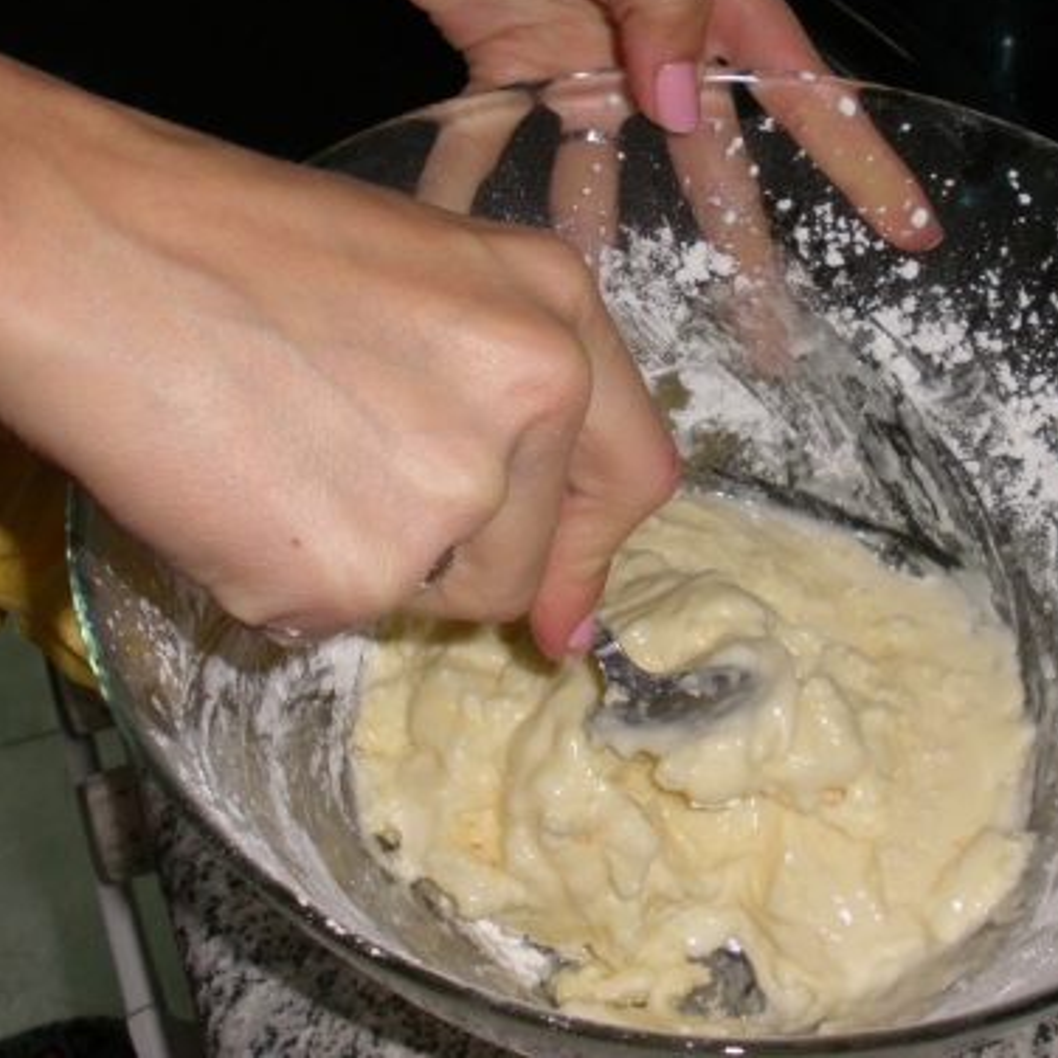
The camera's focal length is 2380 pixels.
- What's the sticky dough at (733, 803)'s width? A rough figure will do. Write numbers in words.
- sixteen centimetres
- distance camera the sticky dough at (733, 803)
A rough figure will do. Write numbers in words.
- fifty-eight centimetres
